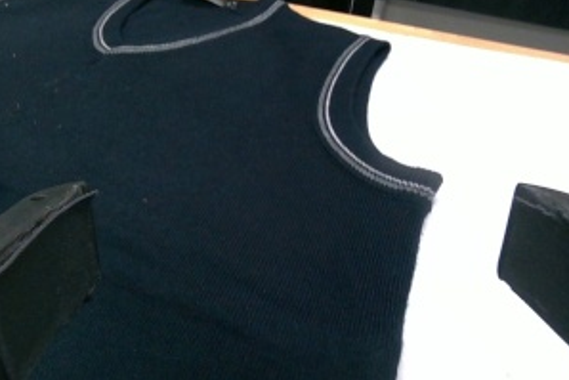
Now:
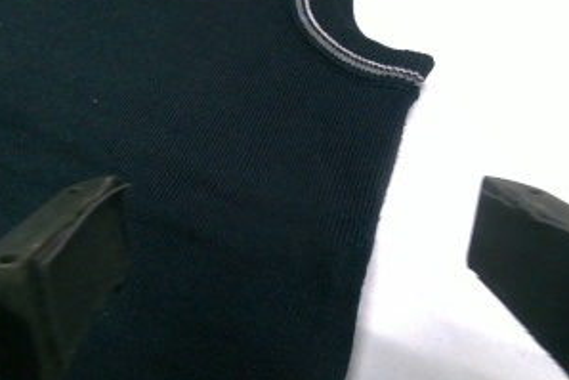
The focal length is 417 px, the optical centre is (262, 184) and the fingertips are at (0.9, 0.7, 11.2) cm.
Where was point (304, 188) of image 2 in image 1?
[336, 291]
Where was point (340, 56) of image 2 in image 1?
[361, 170]
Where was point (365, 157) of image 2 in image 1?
[388, 264]
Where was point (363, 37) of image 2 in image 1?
[379, 153]
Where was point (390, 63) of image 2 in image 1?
[405, 179]
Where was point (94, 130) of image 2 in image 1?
[144, 228]
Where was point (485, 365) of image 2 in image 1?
out of view
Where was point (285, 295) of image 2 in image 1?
out of view
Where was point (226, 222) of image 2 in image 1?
[266, 320]
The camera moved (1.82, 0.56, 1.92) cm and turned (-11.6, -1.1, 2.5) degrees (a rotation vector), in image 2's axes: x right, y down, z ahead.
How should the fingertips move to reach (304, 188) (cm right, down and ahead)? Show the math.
Match in image 1: (336, 291)
Lens distortion: small
Corrected for the turn = (336, 291) rotated by (11.6, 1.1, -2.5) degrees = (345, 201)
Disparity in x = 345 − 304 = 41 px
Pixels from centre = 345 − 262 = 83 px
Depth = (focal length × move right − pixels from centre × move ahead) ÷ disparity = (417 × 1.82 − 83 × 1.92) ÷ 41 = (758.94 − 159.36) ÷ 41 = 599.58 ÷ 41 = 14.6 cm
Right of the camera = (x − centre x) × depth ÷ focal length = (304 − 262) × 14.6 ÷ 417 = 1.5 cm
Down from the camera = (y − centre y) × depth ÷ focal length = (188 − 184) × 14.6 ÷ 417 = 0.1 cm
From the fingertips = (right, down, depth) − fingertips = (1.5, 0.1, 14.6) − (0.9, 0.7, 11.2) = (0.6, -0.6, 3.4) cm
Is that point where the fingertips would close? no
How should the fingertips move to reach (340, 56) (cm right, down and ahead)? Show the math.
Match in image 1: (361, 170)
Lens distortion: small
Corrected for the turn = (361, 170) rotated by (11.6, 1.1, -2.5) degrees = (370, 79)
Disparity in x = 370 − 340 = 30 px
Pixels from centre = 370 − 262 = 108 px
Depth = (focal length × move right − pixels from centre × move ahead) ÷ disparity = (417 × 1.82 − 108 × 1.92) ÷ 30 = (758.94 − 207.36) ÷ 30 = 551.58 ÷ 30 = 18.4 cm
Right of the camera = (x − centre x) × depth ÷ focal length = (340 − 262) × 18.4 ÷ 417 = 3.4 cm
Down from the camera = (y − centre y) × depth ÷ focal length = (56 − 184) × 18.4 ÷ 417 = -5.6 cm
From the fingertips = (right, down, depth) − fingertips = (3.4, -5.6, 18.4) − (0.9, 0.7, 11.2) = (2.5, -6.3, 7.2) cm
Is that point where the fingertips would close? no
